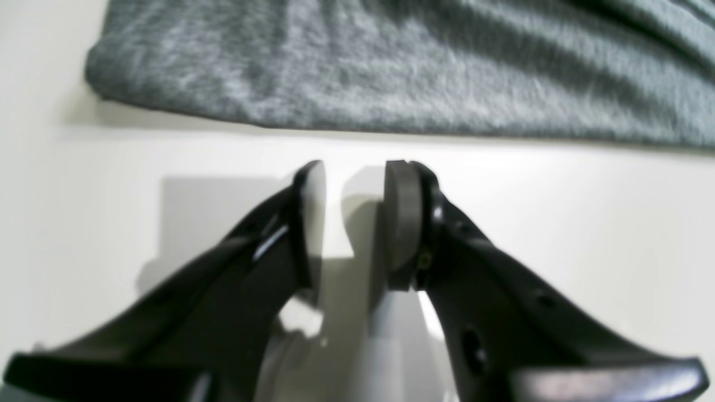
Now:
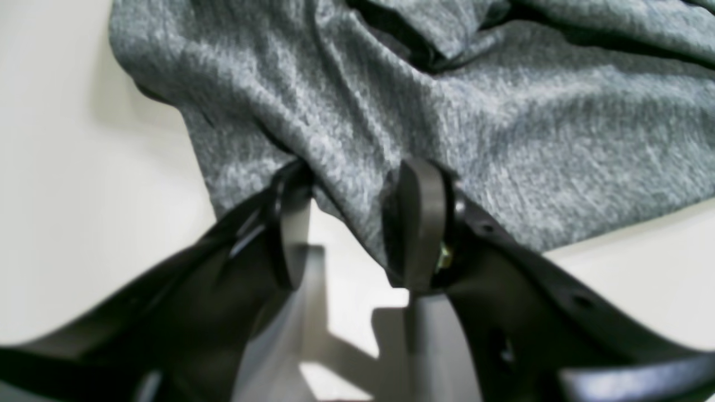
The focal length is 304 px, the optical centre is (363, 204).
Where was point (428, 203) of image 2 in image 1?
moved
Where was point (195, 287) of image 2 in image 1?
on the gripper
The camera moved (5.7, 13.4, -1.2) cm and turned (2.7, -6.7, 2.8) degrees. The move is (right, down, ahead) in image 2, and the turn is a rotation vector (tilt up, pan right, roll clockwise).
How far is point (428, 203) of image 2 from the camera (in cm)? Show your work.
Same point in image 1: it moved, so can't triangulate
Depth ≈ 8.6 cm
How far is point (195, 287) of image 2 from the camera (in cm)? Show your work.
Same point in image 1: it moves with the camera, so can't triangulate
Depth ≈ 6.3 cm
